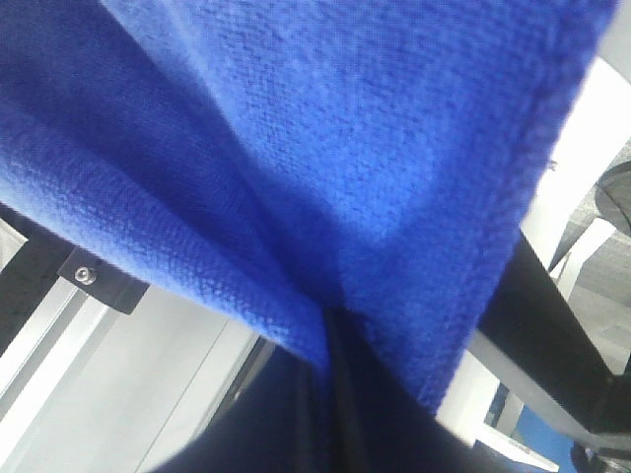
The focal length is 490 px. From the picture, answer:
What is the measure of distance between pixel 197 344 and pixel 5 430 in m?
0.15

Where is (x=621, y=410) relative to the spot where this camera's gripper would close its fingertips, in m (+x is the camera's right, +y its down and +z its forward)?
(0.121, 0.044, 0.076)

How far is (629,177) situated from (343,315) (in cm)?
148.4

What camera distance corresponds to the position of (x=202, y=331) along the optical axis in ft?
1.30

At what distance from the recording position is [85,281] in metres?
0.29

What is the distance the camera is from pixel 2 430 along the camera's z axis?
267 mm

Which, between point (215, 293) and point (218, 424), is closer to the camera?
point (218, 424)

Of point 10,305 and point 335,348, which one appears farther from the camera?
point 10,305

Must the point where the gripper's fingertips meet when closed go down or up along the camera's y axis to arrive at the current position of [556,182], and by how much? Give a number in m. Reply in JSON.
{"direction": "up", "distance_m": 0.065}

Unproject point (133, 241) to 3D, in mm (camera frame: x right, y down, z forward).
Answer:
(-37, 5, 101)

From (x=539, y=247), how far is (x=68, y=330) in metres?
0.41

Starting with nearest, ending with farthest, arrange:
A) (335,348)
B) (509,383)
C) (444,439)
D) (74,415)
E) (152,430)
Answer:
(444,439) → (335,348) → (509,383) → (74,415) → (152,430)

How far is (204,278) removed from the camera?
3.88 inches

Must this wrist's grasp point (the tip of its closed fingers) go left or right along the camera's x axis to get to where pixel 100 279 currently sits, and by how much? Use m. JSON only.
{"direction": "left", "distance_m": 0.127}

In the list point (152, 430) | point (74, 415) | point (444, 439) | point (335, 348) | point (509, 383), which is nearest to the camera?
point (444, 439)

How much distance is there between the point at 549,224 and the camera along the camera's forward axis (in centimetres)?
48.2

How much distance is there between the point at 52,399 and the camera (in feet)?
0.92

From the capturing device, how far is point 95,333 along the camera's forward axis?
0.29 metres

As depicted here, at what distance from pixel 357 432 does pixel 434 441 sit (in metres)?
0.01

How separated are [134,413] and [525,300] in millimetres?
278

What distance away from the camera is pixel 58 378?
0.914 feet

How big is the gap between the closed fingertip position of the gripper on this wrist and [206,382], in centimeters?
32.6

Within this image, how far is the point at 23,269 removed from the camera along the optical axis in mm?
411

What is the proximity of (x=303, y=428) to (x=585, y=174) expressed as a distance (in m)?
0.42

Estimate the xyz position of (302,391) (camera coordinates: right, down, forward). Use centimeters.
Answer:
(-0.2, 2.8, 8.2)

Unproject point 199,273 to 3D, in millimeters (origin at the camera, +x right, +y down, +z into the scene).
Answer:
(-23, 11, 99)
